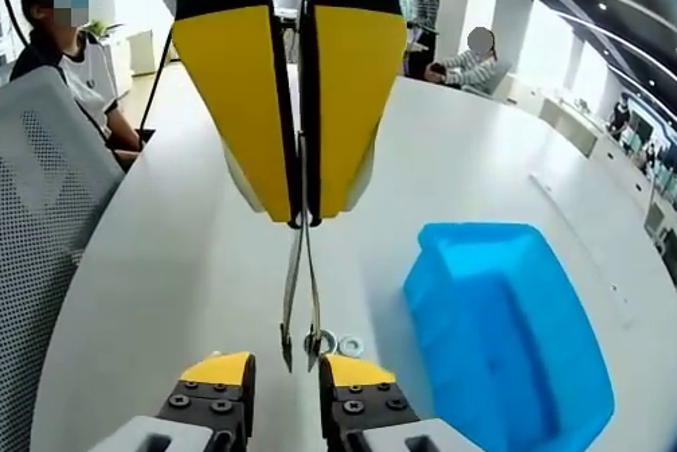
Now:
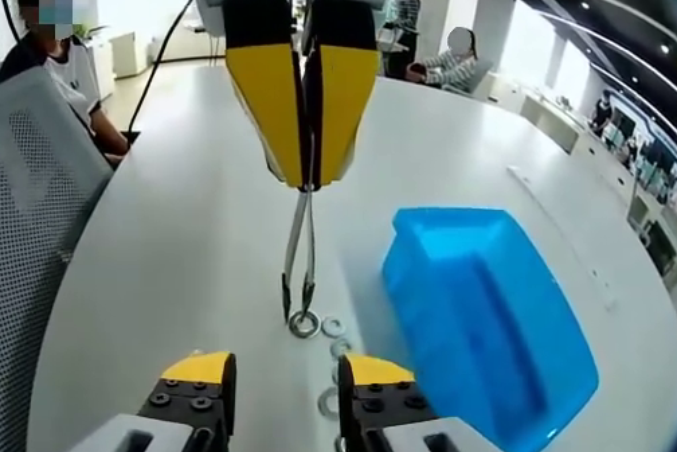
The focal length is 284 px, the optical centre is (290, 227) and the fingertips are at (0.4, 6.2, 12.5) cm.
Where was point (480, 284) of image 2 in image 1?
[504, 304]
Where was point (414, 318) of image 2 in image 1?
[434, 339]
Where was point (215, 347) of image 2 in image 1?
[234, 349]
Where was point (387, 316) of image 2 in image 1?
[408, 338]
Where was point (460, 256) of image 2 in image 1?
[483, 273]
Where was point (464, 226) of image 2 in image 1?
[489, 242]
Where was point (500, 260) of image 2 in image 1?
[524, 277]
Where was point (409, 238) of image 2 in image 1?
[433, 255]
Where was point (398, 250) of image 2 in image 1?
[421, 268]
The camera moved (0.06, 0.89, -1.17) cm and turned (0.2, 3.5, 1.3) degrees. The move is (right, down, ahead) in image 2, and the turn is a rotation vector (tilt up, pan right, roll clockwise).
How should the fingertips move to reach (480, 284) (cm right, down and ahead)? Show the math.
Match in image 1: (504, 304)
Lens distortion: too large to triangulate
Estimated depth ≈ 19.5 cm
Right of the camera ≈ 15.7 cm
Down from the camera ≈ 4.7 cm
From the fingertips = (right, down, depth) − fingertips = (15.7, 4.7, 19.5) − (0.4, 6.2, 12.5) = (15.3, -1.5, 7.0) cm
Would closing now pinch that exact spot? no
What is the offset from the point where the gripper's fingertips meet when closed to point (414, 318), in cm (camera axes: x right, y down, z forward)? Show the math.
Match in image 1: (434, 339)
Lens distortion: too large to triangulate
Estimated depth ≈ 15.2 cm
Right of the camera ≈ 7.4 cm
Down from the camera ≈ 5.4 cm
From the fingertips = (right, down, depth) − fingertips = (7.4, 5.4, 15.2) − (0.4, 6.2, 12.5) = (7.0, -0.8, 2.7) cm
Would closing now pinch that exact spot? no
